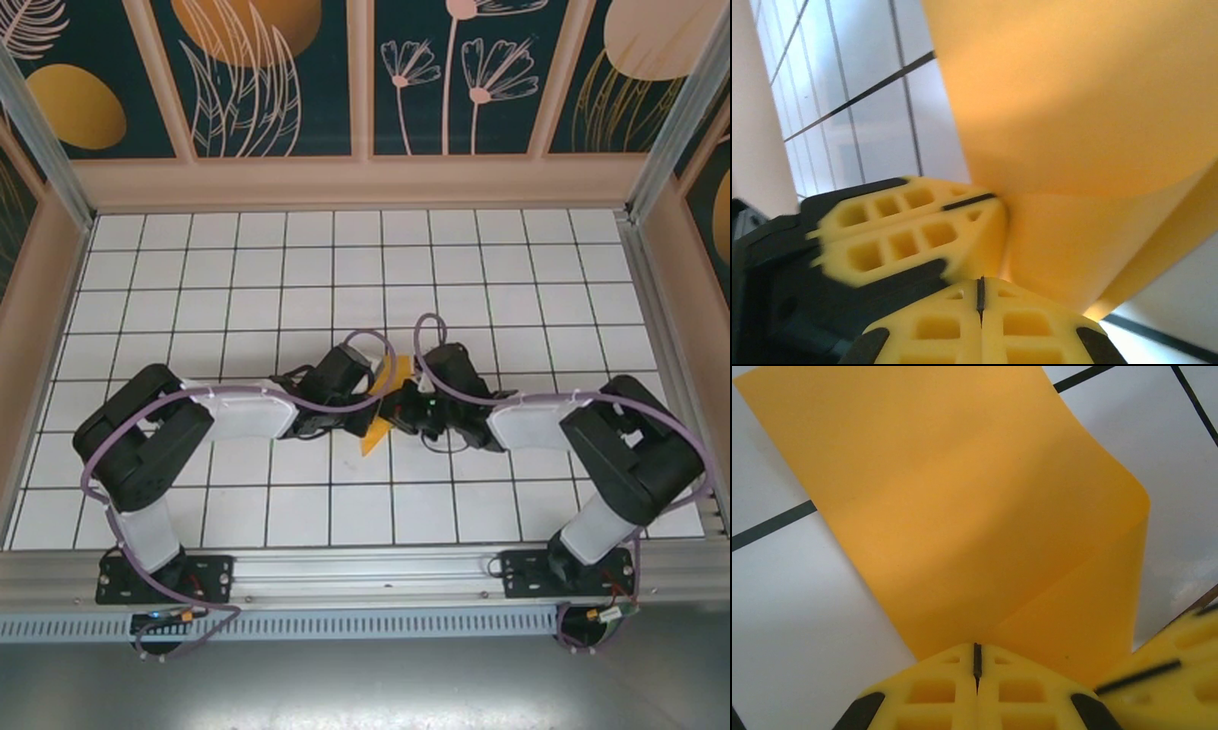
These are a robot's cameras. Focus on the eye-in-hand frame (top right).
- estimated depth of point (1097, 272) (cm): 9.2
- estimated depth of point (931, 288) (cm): 8.5
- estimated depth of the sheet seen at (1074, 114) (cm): 8.8
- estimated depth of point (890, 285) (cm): 8.3
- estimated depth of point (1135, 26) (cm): 7.1
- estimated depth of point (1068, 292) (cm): 10.2
